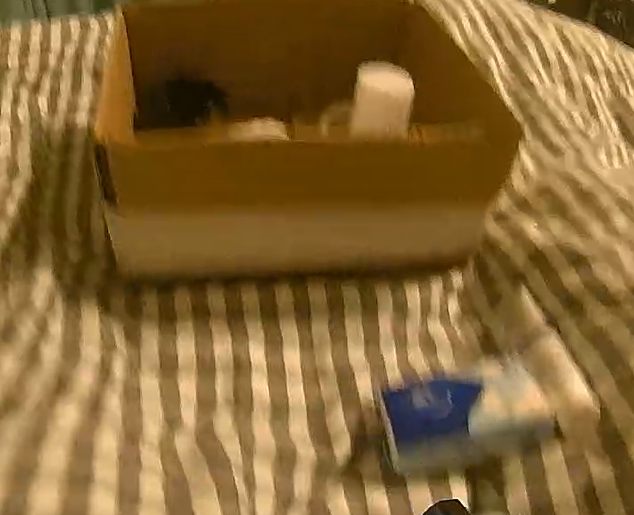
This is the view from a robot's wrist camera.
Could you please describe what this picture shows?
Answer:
An open cardboard box with a few items inside sits on striped fabric, with a blue and white packet and a pale, elongated object lying in front of it.
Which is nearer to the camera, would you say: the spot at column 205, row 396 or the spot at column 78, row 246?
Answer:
The spot at column 205, row 396.
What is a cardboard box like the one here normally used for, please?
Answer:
Storing or carrying things.
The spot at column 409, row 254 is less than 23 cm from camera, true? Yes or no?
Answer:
No.
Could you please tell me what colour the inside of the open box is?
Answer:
The inside of the box is brown.
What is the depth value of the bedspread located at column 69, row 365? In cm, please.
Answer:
Roughly 21.7 cm.
